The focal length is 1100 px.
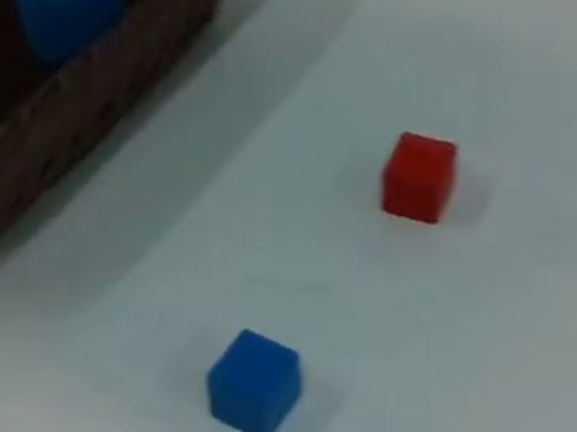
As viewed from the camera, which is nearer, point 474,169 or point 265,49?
point 474,169

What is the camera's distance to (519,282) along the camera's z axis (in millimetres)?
517

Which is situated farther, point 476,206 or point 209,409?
point 476,206

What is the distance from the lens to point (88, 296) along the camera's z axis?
1.701 feet

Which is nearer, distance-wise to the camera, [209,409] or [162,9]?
[209,409]

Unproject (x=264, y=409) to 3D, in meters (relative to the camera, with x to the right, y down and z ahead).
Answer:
(-0.010, 0.078, 0.441)

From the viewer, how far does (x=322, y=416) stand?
1.529ft

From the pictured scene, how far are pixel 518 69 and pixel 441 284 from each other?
0.167m

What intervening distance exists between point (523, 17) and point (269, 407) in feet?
1.067

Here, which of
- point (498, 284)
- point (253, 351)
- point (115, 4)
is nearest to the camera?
point (253, 351)

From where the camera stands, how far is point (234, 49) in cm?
64.9

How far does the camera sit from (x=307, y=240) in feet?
1.771

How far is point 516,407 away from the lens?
1.532ft

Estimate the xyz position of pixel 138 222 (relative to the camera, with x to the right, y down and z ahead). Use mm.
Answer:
(-75, 3, 552)

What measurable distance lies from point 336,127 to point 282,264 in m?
0.102

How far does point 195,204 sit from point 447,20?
0.204 meters

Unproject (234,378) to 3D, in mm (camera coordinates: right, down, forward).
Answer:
(-22, 66, 444)

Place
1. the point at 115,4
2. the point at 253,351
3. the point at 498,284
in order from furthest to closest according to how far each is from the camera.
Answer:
the point at 115,4 > the point at 498,284 > the point at 253,351

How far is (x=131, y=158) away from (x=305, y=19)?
0.151 m

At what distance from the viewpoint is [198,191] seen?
0.566 metres

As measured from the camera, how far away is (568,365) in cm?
48.1

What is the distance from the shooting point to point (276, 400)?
0.448 metres

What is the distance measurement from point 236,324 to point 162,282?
45 mm
